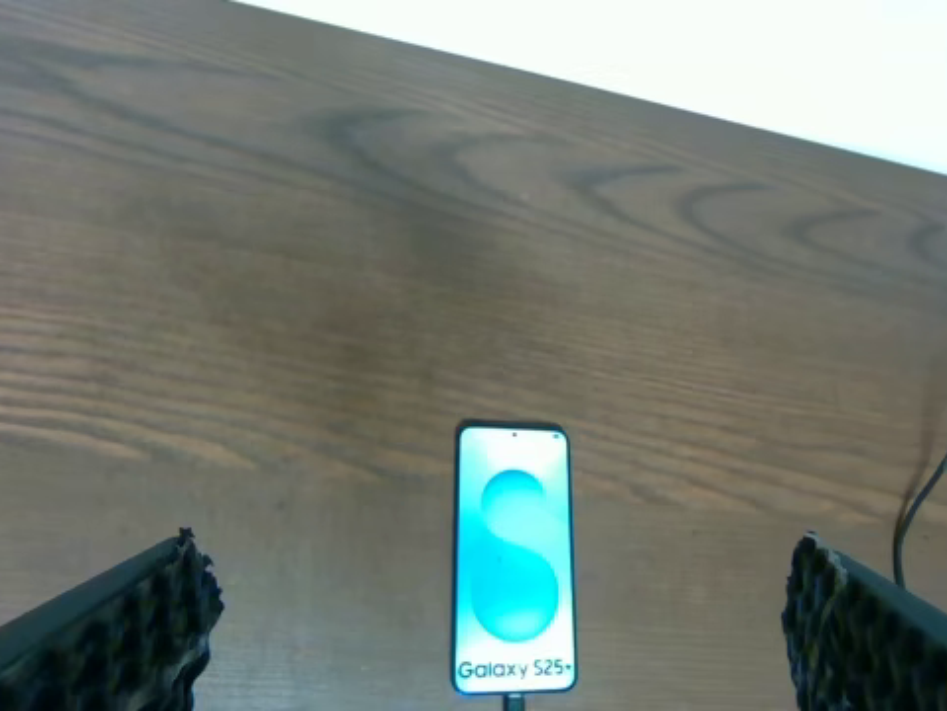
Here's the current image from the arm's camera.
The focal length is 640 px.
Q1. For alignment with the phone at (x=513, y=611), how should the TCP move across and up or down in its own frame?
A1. right by 4 mm, down by 236 mm

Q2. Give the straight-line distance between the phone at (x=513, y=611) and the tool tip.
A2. roughly 315 mm

